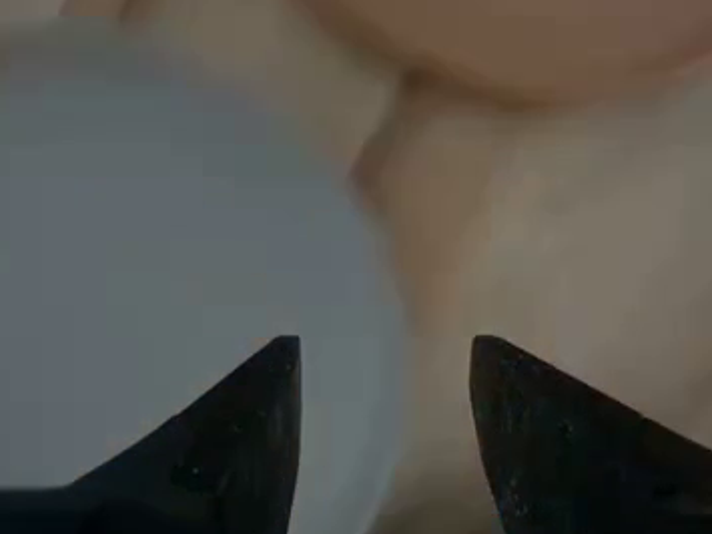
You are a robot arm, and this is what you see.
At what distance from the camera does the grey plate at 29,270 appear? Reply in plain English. That's 17.8 centimetres.
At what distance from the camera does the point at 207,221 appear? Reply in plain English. That's 18.3 centimetres.
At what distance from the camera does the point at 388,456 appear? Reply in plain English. That's 20.2 centimetres.
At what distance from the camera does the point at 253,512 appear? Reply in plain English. That's 6.8 centimetres.
